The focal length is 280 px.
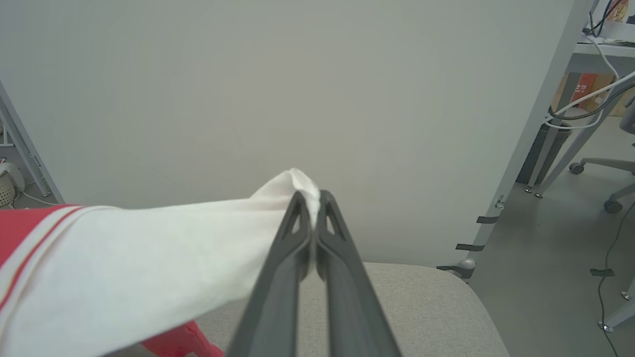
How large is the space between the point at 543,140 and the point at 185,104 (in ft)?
4.735

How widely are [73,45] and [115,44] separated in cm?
9.7

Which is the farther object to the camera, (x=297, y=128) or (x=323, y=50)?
(x=297, y=128)

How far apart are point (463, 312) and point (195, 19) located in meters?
0.665

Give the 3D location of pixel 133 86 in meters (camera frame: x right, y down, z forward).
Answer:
(-0.372, -0.185, 0.534)

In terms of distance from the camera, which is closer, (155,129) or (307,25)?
(307,25)

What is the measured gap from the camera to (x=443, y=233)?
65.9cm

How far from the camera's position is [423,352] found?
1.315 ft

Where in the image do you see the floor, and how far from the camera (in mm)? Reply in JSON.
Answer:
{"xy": [542, 309], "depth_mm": 869}

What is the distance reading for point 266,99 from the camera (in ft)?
1.716

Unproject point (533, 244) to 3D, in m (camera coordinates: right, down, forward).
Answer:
(0.829, 0.253, 1.102)

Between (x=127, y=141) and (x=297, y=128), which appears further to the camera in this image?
(x=127, y=141)

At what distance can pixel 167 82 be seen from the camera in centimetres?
52.3

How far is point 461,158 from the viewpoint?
55.3 cm

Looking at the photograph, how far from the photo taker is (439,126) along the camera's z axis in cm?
52.1

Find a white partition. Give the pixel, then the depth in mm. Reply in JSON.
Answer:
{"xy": [280, 82], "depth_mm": 504}

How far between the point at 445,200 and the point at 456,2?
37.2 cm

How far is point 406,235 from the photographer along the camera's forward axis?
671 millimetres

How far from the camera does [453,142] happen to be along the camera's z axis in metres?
0.536
